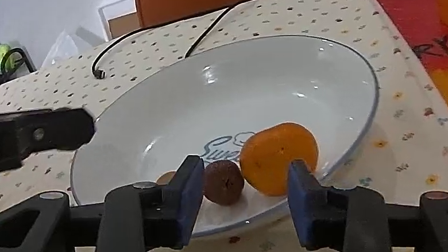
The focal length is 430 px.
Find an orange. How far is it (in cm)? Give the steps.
Position in the image: (265, 161)
Edges: (248, 181), (309, 131)
Size in pixels = sqrt((309 - 248)**2 + (181 - 131)**2) = 79 px
Real size ~ 4.4 cm
Distance from the camera = focal length * real size / size in pixels = 430 * 4.4 / 79 = 23.9 cm
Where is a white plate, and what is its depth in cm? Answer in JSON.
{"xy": [204, 103], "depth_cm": 35.0}
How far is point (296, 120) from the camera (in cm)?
30.0
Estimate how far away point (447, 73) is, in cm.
30.8
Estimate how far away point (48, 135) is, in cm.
15.0
